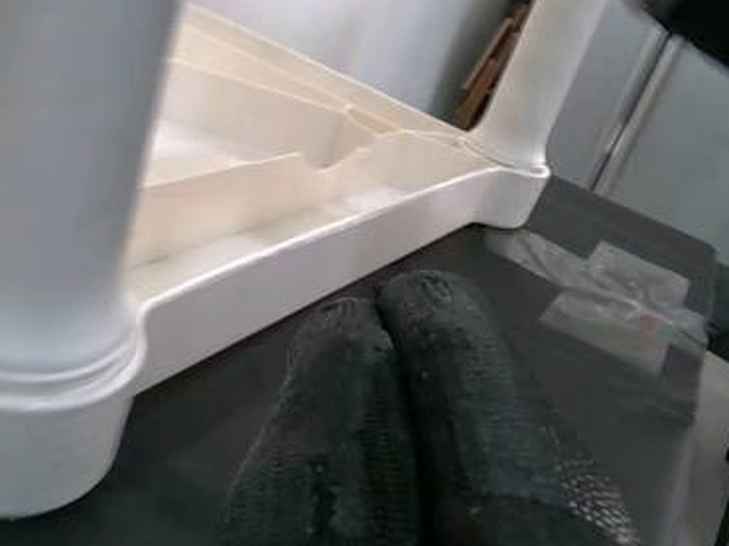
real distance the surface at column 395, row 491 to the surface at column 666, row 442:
33.0 centimeters
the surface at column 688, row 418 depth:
38.8 centimeters
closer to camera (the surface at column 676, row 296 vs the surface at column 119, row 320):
the surface at column 119, row 320
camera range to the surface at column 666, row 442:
36.3 centimeters
